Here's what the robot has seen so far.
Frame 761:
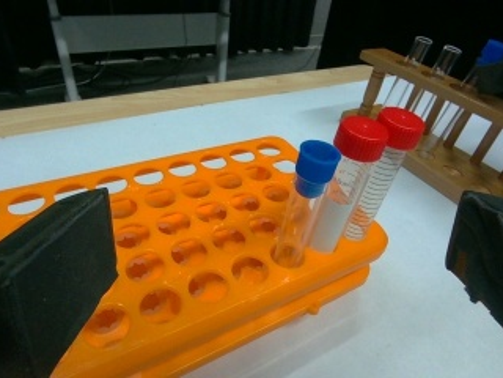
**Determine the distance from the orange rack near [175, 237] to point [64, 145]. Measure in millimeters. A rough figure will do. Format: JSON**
{"estimate_mm": 199}

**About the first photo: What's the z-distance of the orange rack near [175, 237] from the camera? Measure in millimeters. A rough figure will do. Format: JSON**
{"estimate_mm": 177}

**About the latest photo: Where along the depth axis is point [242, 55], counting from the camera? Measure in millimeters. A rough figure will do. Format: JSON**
{"estimate_mm": 2381}

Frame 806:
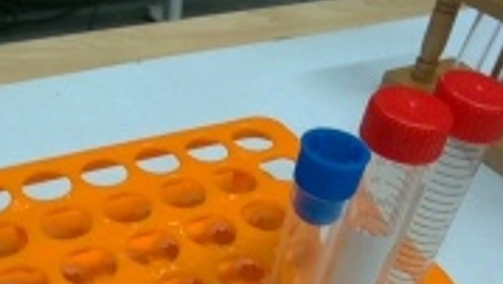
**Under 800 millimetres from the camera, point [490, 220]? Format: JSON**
{"estimate": true}

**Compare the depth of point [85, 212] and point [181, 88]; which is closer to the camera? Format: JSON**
{"estimate": "point [85, 212]"}

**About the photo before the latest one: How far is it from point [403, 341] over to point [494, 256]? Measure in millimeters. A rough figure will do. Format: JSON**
{"estimate_mm": 153}

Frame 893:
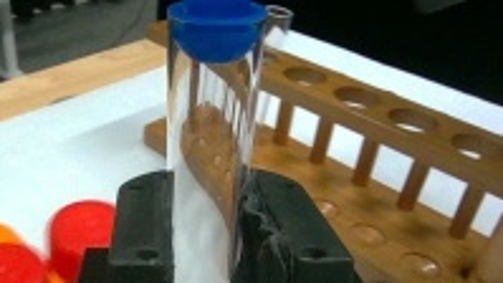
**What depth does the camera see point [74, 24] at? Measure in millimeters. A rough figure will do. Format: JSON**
{"estimate_mm": 2256}

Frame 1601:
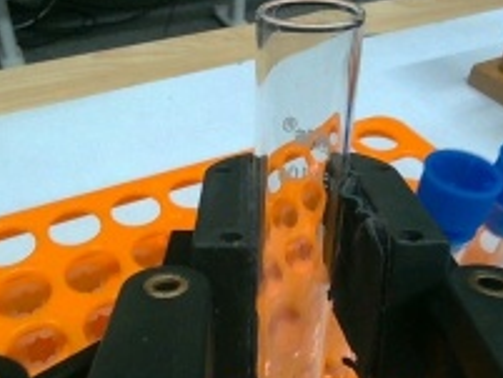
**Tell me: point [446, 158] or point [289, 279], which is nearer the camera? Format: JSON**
{"estimate": "point [289, 279]"}

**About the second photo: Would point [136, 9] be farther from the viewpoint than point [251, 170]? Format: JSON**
{"estimate": true}

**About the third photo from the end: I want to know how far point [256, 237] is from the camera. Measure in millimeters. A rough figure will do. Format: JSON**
{"estimate_mm": 213}

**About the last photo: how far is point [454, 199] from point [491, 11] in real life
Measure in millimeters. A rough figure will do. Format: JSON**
{"estimate_mm": 467}

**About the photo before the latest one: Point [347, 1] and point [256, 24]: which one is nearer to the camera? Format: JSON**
{"estimate": "point [256, 24]"}

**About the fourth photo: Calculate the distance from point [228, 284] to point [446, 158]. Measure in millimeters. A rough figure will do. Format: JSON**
{"estimate_mm": 64}

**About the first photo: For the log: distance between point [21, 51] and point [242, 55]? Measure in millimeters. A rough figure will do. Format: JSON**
{"estimate_mm": 1317}

